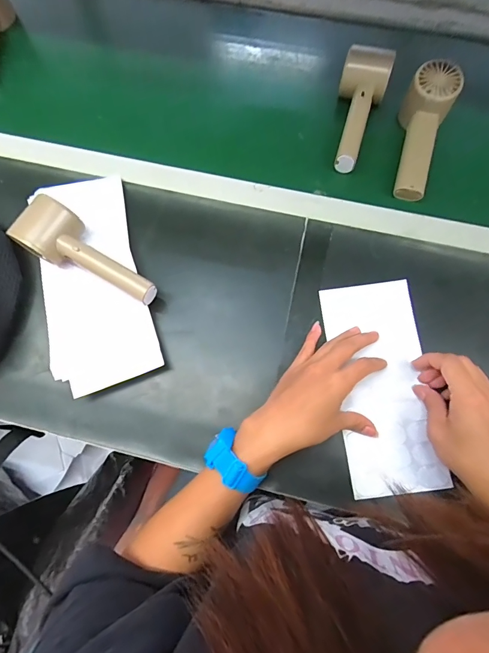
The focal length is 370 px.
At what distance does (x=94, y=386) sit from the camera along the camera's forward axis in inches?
15.45

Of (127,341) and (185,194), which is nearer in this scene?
(127,341)

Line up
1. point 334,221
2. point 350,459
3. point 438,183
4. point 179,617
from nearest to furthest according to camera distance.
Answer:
point 179,617 → point 350,459 → point 334,221 → point 438,183

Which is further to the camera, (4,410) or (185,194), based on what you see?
(185,194)

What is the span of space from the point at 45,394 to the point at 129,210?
0.236 m

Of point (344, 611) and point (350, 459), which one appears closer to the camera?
point (344, 611)

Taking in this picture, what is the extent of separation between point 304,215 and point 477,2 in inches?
16.14

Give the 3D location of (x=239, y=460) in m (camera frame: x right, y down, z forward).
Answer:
(-0.004, 0.115, 0.318)

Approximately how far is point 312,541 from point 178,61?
2.026 feet

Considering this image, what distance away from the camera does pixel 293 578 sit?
0.224 m

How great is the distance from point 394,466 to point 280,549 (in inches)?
7.20

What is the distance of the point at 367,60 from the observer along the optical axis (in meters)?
0.449

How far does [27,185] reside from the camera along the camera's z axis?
0.454 m

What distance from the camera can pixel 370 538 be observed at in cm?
28.5

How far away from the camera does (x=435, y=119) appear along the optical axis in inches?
17.17

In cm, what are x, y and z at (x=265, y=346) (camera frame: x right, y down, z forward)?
(2.4, 2.2, 41.3)

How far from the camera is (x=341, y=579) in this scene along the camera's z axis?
231 millimetres

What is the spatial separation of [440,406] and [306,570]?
8.22 inches

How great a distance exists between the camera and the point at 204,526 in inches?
12.63

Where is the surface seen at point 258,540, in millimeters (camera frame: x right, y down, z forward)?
(10, 146, 253)

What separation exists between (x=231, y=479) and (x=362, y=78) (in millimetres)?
478

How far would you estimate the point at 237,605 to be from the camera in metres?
0.204

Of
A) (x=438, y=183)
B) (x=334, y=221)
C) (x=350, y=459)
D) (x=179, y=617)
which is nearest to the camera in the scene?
(x=179, y=617)
